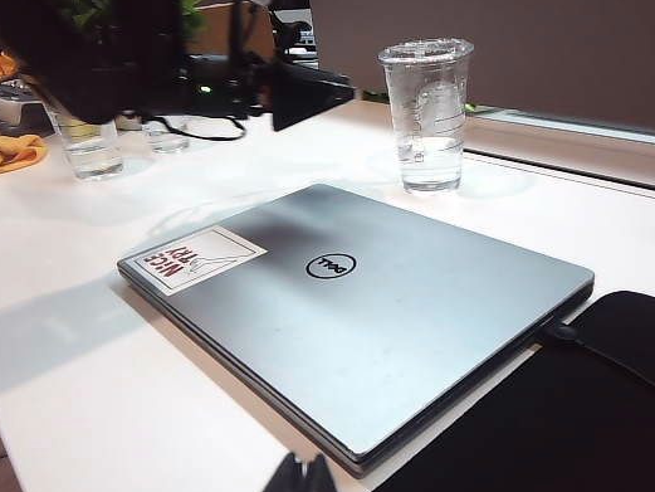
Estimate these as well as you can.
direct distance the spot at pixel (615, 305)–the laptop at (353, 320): 17.6 centimetres
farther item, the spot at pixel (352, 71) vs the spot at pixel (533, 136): The spot at pixel (352, 71)
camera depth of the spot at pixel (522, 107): 78.5 centimetres
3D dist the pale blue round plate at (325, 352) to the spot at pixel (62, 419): Not found
